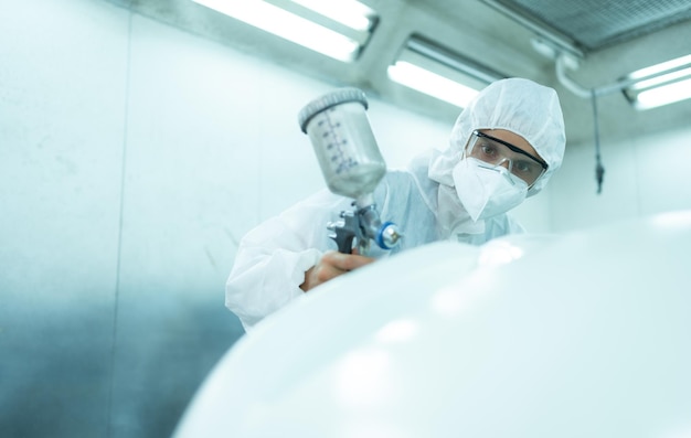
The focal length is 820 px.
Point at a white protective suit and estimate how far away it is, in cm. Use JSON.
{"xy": [397, 201], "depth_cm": 156.5}
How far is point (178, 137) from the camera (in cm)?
189.5
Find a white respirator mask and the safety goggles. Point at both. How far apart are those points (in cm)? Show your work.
White respirator mask: at (487, 188), depth ≈ 148.3 cm
Safety goggles: at (506, 156), depth ≈ 154.8 cm
Gap across the image ≈ 7.9 cm
Depth gap = 154.8 - 148.3 = 6.5 cm
Straight-line distance = sqrt(gap across the image^2 + depth gap^2) = sqrt(7.9^2 + 6.5^2) = 10.2 cm
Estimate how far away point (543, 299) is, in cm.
85.9
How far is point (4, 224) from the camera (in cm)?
160.4
